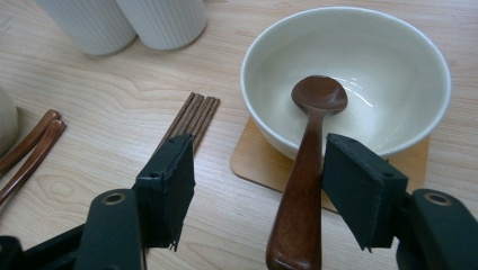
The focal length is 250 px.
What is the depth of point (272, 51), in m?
0.184
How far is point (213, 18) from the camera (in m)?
0.303
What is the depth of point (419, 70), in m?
0.156
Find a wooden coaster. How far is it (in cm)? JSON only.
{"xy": [260, 165], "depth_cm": 19.9}
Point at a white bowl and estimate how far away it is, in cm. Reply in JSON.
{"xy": [351, 44], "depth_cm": 18.9}
